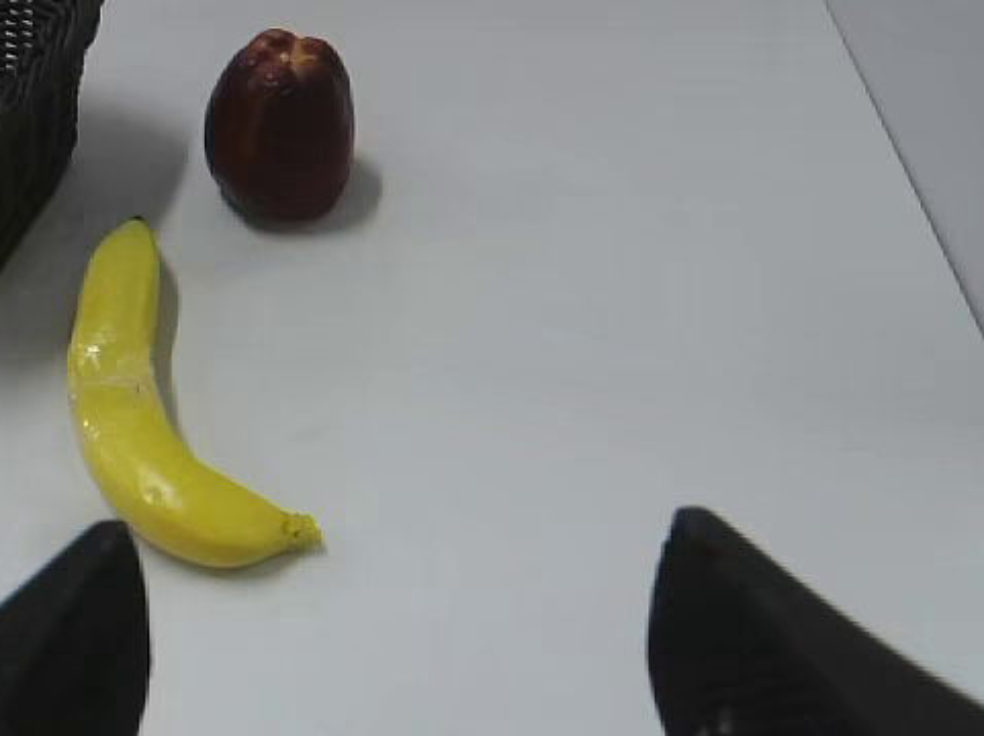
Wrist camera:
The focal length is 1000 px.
Am I, at my fingertips, closer than 490 mm to the apple at column 281, row 129?
yes

